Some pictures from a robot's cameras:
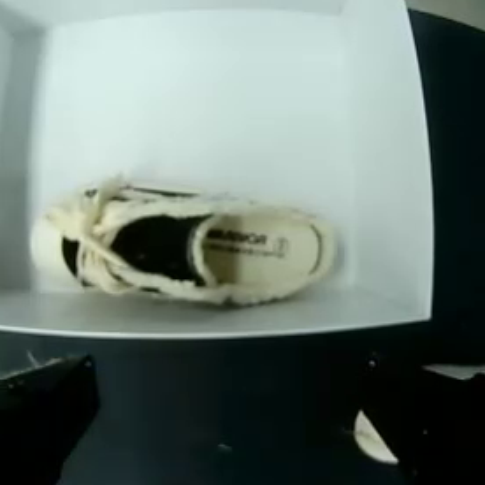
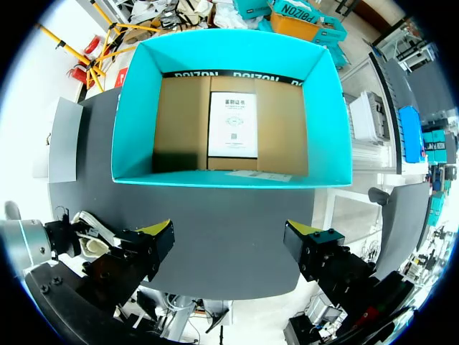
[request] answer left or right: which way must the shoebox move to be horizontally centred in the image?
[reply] Right.
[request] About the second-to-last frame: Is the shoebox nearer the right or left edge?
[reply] Left.
